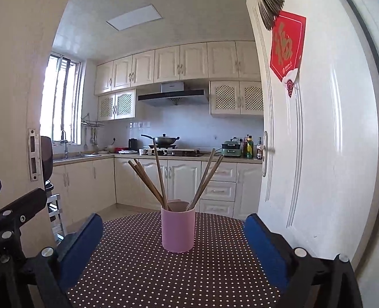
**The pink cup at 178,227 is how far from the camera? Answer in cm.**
Roughly 36.1 centimeters from the viewpoint.

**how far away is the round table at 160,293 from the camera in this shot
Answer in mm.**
That's 231 millimeters.

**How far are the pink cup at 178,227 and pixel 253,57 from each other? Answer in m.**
approx 2.164 meters

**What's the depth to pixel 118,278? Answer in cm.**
Pixel 118,278 sits about 25.5 centimeters away.

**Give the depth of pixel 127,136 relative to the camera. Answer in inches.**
107.9 inches, roughly.

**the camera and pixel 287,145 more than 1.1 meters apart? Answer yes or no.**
No.

